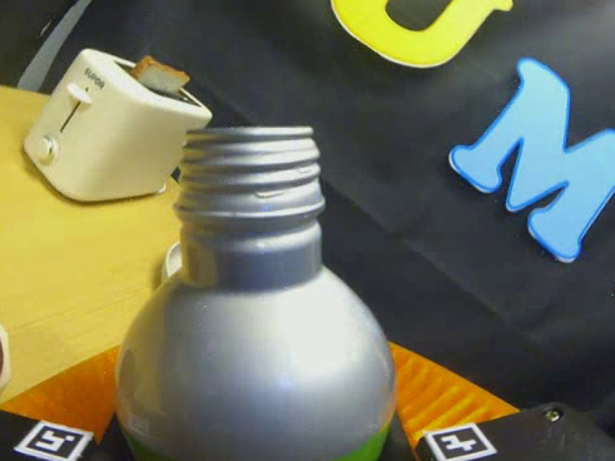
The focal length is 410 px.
foreground pick, the orange ribbed coaster at (445, 402) vs the silver bottle at (254, 362): The silver bottle.
the spot at (317, 56) distance from lens: 669 mm.
farther object (the spot at (46, 283) | the spot at (304, 214)): The spot at (46, 283).
depth to the spot at (425, 110): 646 mm.
